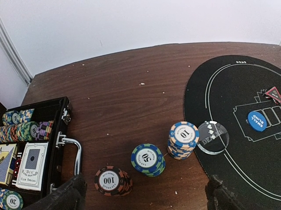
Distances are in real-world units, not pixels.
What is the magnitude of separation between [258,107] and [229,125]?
103 mm

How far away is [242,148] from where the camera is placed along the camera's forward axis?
0.703 ft

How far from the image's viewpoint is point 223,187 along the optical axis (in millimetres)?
71

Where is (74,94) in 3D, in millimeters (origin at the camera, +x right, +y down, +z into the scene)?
(-171, -36, 334)

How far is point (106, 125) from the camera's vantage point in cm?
27.2

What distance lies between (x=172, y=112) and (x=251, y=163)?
17.7 centimetres

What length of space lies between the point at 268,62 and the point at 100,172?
589 mm

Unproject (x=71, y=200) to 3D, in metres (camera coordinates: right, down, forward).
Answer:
(-0.046, 0.057, 0.073)

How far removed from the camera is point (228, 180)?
0.611ft

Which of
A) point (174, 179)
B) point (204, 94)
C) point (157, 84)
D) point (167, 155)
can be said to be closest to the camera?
point (174, 179)

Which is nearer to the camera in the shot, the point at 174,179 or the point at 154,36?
the point at 174,179

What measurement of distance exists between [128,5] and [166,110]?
31.5 centimetres

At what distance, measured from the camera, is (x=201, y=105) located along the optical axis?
0.28m

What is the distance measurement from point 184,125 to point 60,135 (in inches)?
8.19

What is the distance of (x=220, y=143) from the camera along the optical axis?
225mm

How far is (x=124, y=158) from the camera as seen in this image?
0.752ft

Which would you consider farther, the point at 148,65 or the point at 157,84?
the point at 148,65

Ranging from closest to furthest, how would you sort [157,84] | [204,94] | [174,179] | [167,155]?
[174,179], [167,155], [204,94], [157,84]

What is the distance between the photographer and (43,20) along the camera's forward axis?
31.3 cm

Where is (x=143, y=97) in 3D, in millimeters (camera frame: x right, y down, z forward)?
(-2, -25, 310)

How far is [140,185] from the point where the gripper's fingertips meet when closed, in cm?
12.3

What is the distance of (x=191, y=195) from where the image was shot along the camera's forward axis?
0.598 feet

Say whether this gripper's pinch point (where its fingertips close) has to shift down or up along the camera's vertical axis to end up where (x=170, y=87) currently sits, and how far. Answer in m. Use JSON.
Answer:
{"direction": "up", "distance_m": 0.102}

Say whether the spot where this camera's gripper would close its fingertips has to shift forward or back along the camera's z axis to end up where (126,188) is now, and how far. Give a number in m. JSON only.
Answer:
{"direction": "forward", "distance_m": 0.086}

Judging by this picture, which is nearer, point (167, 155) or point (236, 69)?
point (167, 155)

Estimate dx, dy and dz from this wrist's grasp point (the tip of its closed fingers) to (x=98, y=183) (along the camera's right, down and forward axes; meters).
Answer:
(-0.060, 0.042, 0.075)

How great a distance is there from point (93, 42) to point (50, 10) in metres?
0.17
